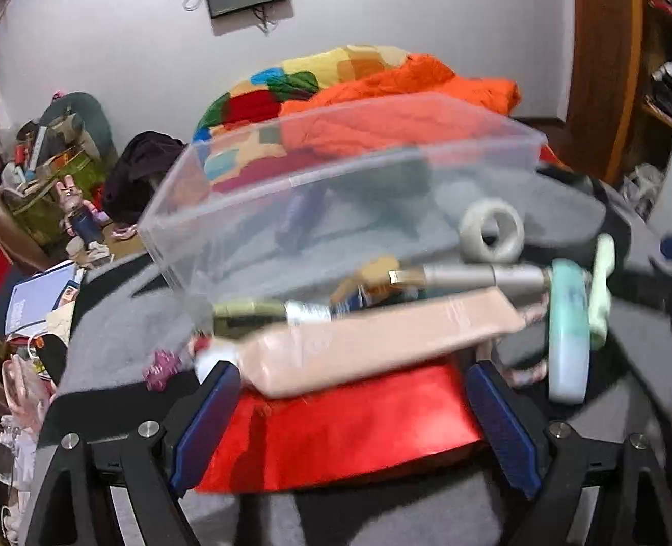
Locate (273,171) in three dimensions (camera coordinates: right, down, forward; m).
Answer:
(-0.061, -0.099, 0.290)

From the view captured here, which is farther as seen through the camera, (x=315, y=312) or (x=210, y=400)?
(x=315, y=312)

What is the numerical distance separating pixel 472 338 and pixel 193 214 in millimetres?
138

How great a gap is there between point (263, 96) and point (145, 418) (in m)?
0.800

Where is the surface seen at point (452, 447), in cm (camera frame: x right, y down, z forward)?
(3.6, 5.6, 8.4)

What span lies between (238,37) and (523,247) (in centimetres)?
168.6

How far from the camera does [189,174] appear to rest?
0.752ft

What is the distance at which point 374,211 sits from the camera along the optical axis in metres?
0.172

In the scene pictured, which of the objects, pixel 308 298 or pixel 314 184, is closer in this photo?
pixel 314 184

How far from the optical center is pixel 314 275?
0.630 feet

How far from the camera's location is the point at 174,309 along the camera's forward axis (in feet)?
0.637

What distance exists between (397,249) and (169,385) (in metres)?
0.162

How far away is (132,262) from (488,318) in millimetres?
298

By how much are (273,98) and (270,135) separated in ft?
1.855

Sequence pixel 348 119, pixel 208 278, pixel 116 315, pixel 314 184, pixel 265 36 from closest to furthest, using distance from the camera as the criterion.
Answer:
1. pixel 314 184
2. pixel 208 278
3. pixel 116 315
4. pixel 348 119
5. pixel 265 36

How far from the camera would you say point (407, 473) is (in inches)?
3.98

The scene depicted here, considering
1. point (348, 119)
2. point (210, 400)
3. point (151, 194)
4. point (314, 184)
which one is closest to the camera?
point (210, 400)

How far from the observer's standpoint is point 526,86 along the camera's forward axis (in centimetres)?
159.5

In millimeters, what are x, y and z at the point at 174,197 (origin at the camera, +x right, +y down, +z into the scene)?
(-110, -51, 189)

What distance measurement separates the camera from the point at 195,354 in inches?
5.94

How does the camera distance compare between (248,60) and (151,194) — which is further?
(248,60)

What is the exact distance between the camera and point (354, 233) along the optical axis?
0.180 m

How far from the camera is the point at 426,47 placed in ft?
4.558
